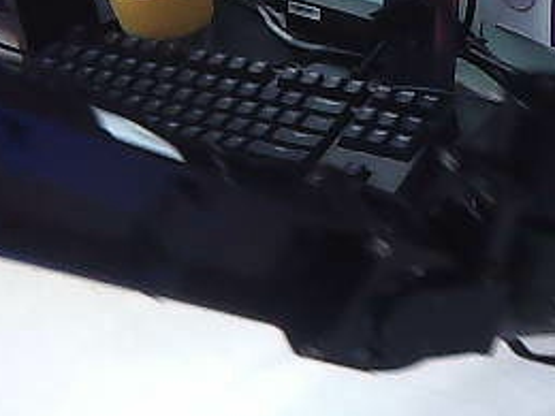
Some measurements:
The straight-line distance between pixel (94,340) and the bare table at (5,393) is 5.7 centimetres.
The depth of pixel (302,267) is 35.8 centimetres.
The camera sees the bare table at (5,393) at a depth of 59.5 centimetres.
Seen from the camera, pixel (511,310) lies at a depth of 39.6 centimetres.
From the camera's viewpoint, the closer of pixel (94,340) and pixel (496,304) is pixel (496,304).
Pixel (214,39) and pixel (511,310) sit about 55.1 centimetres from each other.
Looking through the camera, pixel (214,39) is about 88.9 centimetres away.
